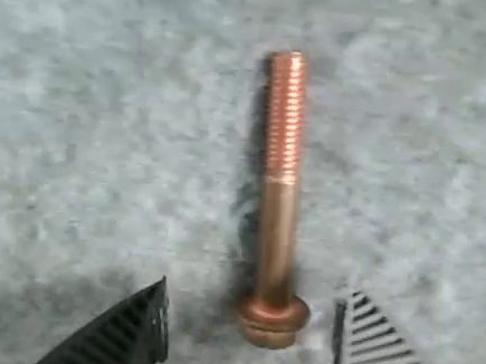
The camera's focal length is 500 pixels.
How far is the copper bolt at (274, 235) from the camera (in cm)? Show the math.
True span ≈ 7.6 cm
Edge pixels: (274, 53), (274, 347)
Span in the image = 347 - 53 = 294 px
Distance from the camera = focal length · true span / span in the image = 500 · 7.6 / 294 = 12.9 cm
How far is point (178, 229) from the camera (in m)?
0.14
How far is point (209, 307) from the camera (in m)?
0.14
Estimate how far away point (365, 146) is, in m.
0.12
